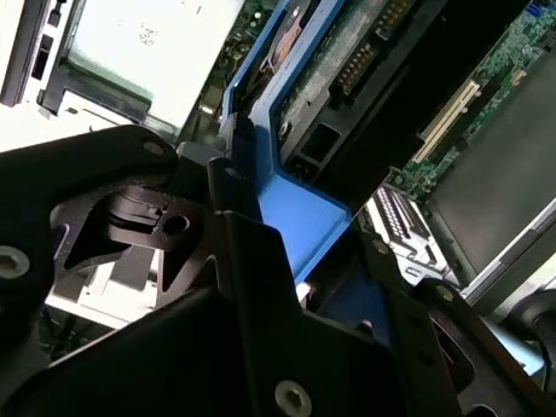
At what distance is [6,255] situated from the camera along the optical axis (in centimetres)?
6.6

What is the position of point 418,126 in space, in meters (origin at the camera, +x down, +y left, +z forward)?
(-0.021, -0.036, 0.123)

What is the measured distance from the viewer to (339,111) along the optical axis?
126 millimetres

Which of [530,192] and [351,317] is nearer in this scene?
[351,317]

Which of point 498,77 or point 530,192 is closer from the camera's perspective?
point 530,192

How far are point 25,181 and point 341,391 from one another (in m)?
0.063

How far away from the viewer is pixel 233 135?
14.4 cm

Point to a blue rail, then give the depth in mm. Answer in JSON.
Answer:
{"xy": [271, 152], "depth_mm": 133}

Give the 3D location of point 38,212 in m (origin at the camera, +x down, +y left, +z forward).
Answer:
(0.001, 0.039, 0.075)

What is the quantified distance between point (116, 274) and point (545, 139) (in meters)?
0.348

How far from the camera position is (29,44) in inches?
9.71

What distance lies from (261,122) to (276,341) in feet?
0.300

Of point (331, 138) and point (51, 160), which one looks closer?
point (51, 160)

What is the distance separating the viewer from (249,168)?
13.3cm

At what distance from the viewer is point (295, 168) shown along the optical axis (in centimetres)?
13.4

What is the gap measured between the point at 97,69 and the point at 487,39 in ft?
0.725

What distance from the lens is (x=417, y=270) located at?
1.093 feet

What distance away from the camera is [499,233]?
0.368 metres
